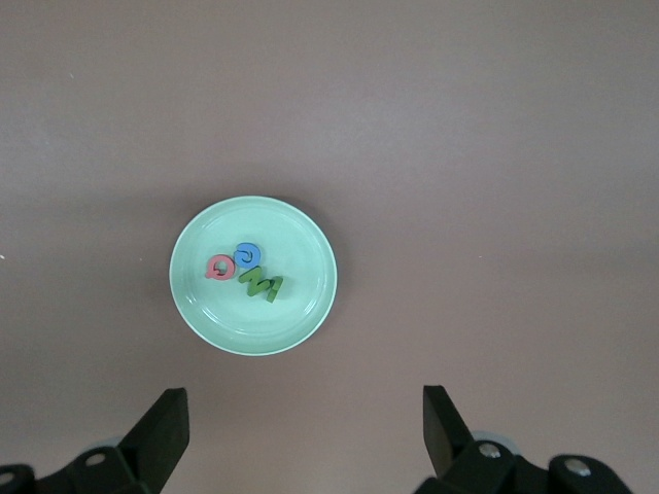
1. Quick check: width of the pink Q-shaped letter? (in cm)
3.2 cm
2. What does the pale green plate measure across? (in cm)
19.8 cm
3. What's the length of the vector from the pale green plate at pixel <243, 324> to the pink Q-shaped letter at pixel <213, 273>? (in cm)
7.6 cm
